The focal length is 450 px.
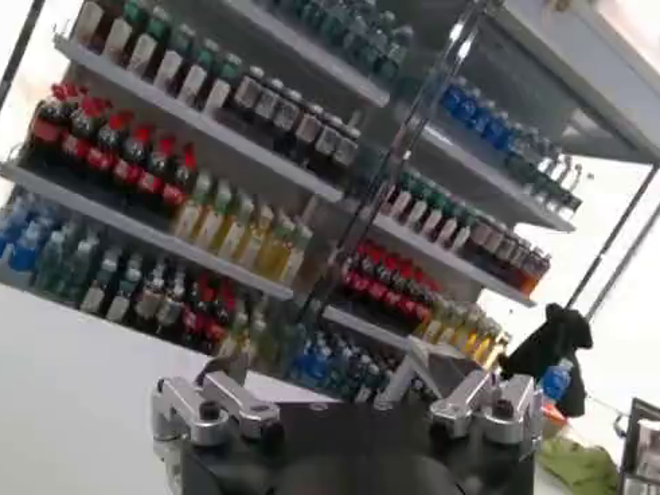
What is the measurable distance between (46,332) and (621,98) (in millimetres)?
1756

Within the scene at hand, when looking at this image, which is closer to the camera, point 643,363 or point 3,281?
point 3,281

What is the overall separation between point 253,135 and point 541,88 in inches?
43.45

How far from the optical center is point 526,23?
1328 mm

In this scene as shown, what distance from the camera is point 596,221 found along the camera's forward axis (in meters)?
2.52

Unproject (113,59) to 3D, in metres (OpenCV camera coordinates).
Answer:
(-0.580, -0.502, 1.169)

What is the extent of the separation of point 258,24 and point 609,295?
2.61m

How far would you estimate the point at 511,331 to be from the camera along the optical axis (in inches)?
76.43

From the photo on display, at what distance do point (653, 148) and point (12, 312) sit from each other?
1926 mm

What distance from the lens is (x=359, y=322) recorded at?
1527 mm

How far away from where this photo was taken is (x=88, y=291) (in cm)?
124.8

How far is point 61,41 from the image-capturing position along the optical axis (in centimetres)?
109.9

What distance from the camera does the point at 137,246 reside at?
1449mm

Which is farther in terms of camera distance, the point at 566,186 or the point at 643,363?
the point at 643,363

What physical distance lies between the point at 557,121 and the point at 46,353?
1939 mm

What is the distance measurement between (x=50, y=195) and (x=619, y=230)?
193.6cm

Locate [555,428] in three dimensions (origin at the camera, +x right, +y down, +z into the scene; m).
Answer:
(0.557, 0.447, 1.100)

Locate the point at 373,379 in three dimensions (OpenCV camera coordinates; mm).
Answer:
(157, 489, 1637)

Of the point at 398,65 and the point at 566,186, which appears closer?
the point at 398,65

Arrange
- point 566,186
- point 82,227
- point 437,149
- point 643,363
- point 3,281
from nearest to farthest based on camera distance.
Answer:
point 3,281 < point 82,227 < point 437,149 < point 566,186 < point 643,363

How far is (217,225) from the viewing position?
132.8 centimetres

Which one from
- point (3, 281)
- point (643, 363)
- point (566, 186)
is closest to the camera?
point (3, 281)

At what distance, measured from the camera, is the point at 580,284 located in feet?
5.75
